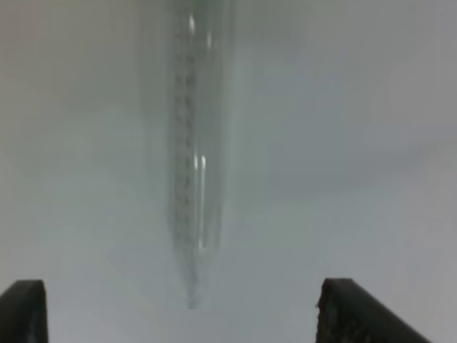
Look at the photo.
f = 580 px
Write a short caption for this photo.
A clear, narrow tube with a tapered tip lies on a plain grey surface between two dark gripper fingertips.

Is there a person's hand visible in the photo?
No, there isn't.

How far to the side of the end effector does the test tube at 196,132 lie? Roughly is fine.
11 millimetres right

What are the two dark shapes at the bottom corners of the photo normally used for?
Gripping and picking things up

